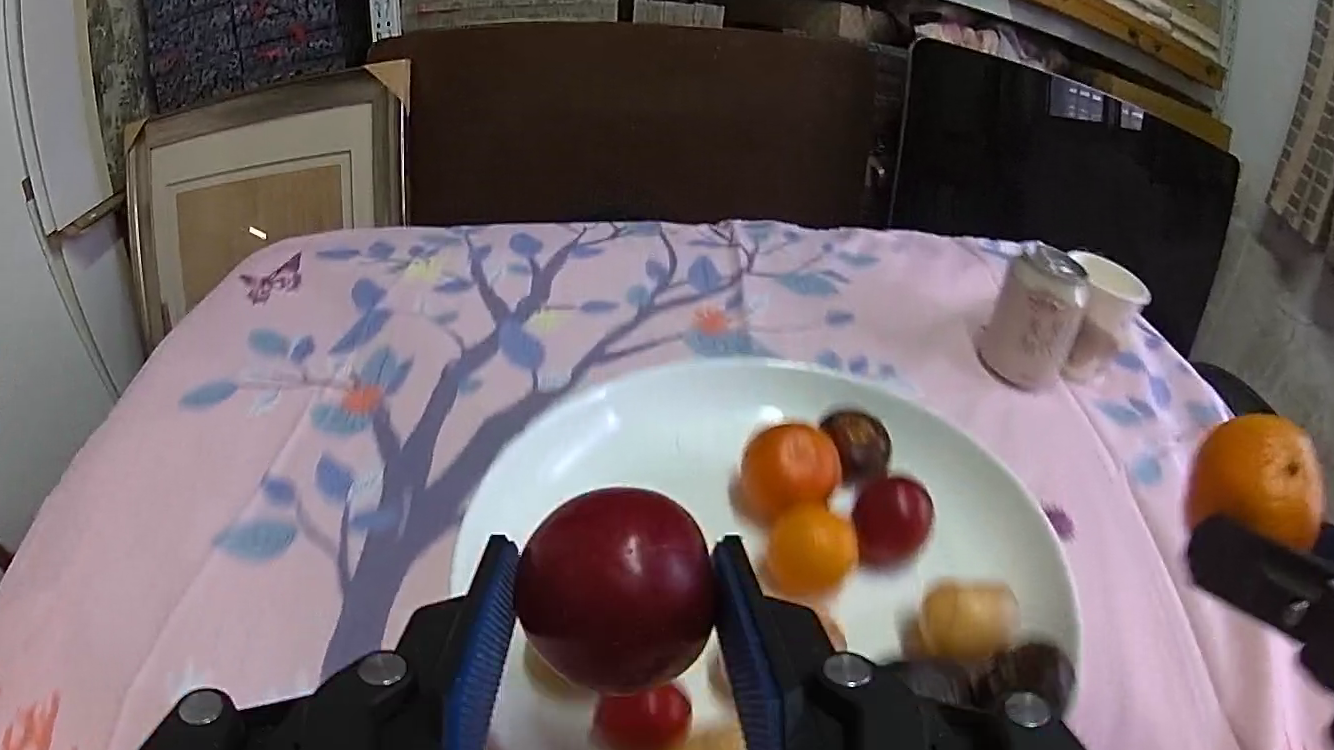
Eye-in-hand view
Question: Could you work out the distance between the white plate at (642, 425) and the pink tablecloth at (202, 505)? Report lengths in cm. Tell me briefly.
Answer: roughly 23.1 centimetres

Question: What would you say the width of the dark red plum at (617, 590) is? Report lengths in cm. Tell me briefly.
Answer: About 3.7 centimetres.

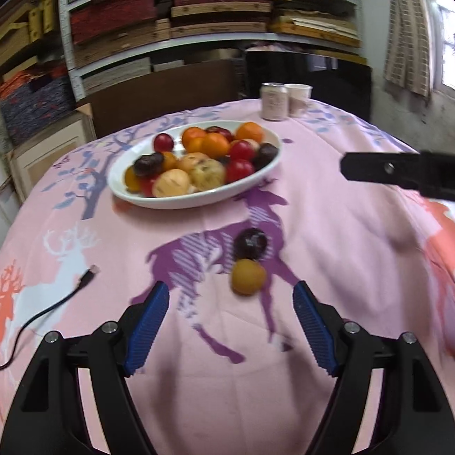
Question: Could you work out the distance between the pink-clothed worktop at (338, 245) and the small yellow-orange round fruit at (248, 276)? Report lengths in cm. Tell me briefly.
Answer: roughly 10.1 centimetres

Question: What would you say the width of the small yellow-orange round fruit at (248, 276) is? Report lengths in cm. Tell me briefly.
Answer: About 2.8 centimetres.

